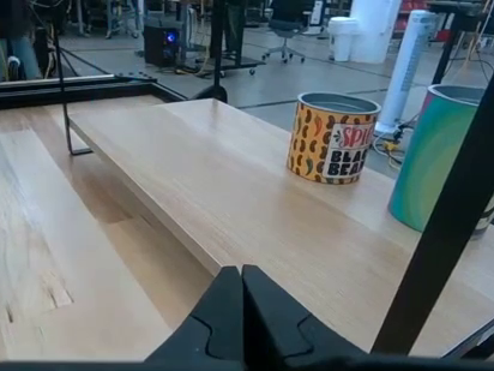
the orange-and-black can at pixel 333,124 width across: 6.1 cm
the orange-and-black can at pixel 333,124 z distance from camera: 30.0 cm
